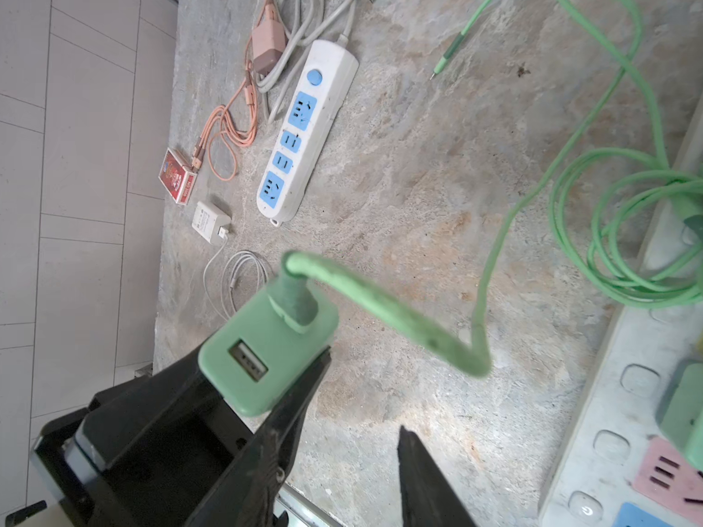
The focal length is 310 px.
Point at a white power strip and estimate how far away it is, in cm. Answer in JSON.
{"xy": [332, 65], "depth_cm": 33.4}
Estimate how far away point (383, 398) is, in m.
0.320
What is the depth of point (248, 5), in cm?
47.1
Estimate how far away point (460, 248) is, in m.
0.276
